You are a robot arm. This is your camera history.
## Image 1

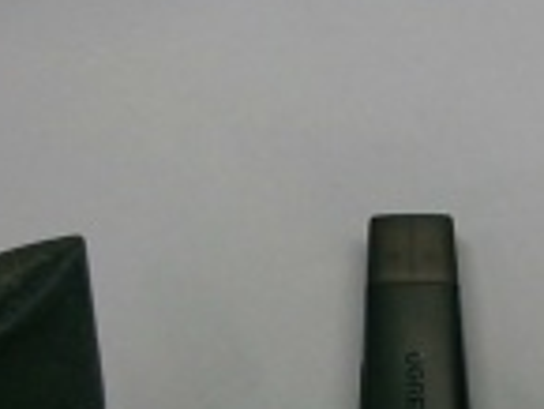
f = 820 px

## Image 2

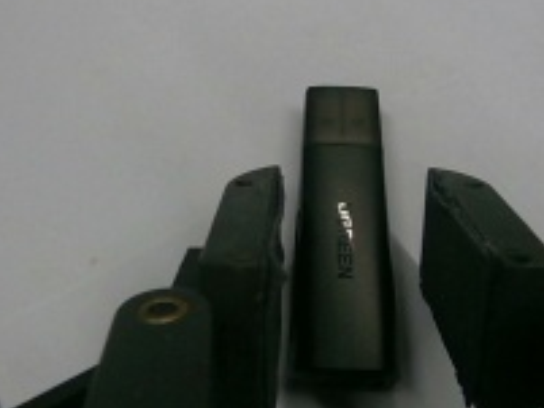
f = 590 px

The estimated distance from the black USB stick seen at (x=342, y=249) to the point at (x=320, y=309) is 10 mm.
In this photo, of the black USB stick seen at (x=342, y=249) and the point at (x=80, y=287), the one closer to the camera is the black USB stick seen at (x=342, y=249).
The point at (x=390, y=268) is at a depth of 92 mm.
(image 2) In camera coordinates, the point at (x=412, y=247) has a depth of 100 mm.
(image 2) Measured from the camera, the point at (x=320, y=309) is 89 mm away.
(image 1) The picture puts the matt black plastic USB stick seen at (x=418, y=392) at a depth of 126 mm.
